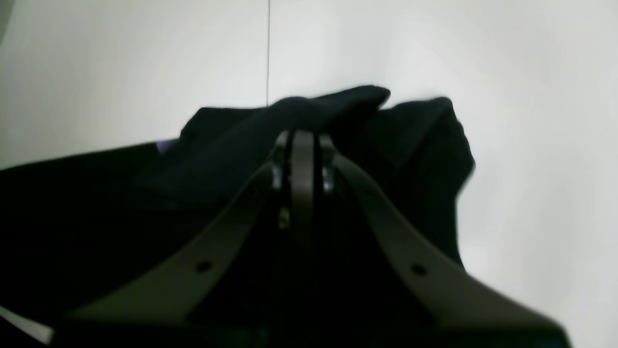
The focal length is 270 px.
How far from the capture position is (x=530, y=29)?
0.637ft

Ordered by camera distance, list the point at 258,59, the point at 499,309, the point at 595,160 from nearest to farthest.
the point at 499,309, the point at 595,160, the point at 258,59

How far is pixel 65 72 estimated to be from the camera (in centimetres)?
31.5

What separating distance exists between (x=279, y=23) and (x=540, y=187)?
0.820 ft

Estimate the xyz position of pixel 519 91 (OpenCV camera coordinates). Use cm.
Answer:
(15.4, -6.1, 19.2)

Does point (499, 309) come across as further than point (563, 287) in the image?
No

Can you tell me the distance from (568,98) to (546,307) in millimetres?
147

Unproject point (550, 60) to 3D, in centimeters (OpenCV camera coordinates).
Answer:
(17.4, -8.2, 18.9)

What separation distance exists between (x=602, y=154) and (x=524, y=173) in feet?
0.162

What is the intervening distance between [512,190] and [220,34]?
0.288 meters

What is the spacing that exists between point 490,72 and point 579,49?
5.9cm

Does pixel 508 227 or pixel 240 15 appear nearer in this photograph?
pixel 508 227

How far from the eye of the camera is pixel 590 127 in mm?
180

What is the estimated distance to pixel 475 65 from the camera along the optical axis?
0.201 meters

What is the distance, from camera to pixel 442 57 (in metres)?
0.208

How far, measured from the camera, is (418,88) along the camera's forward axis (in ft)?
0.690

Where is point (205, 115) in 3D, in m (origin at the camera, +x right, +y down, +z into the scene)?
(-0.099, -0.056, 0.252)

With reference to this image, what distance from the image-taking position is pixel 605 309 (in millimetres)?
170

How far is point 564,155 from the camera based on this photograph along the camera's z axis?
7.17 inches

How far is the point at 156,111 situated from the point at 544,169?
34.3 cm

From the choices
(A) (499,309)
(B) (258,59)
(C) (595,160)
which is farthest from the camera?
(B) (258,59)

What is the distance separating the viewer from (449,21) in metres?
0.209

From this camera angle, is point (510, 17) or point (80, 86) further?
point (80, 86)
